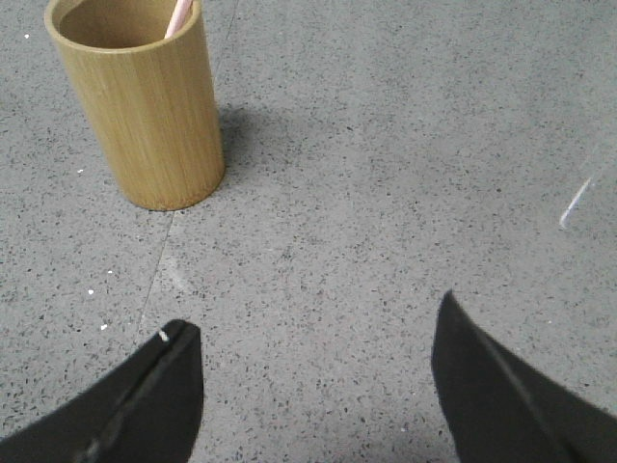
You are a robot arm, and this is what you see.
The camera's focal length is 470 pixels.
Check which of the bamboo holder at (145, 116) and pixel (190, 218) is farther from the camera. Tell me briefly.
pixel (190, 218)
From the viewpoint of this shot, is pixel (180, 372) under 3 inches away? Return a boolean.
false
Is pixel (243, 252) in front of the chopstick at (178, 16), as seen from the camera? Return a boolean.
false
